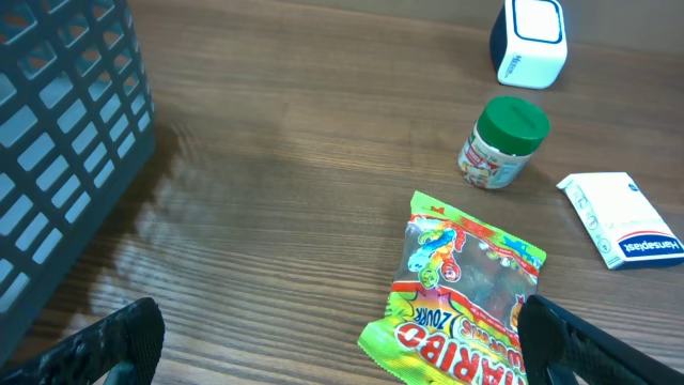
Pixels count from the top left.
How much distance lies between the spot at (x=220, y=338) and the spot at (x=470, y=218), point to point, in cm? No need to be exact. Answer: Approx. 25 cm
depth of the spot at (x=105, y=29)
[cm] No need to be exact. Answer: Approx. 26 cm
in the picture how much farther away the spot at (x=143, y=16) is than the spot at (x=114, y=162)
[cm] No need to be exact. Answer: Approx. 24 cm
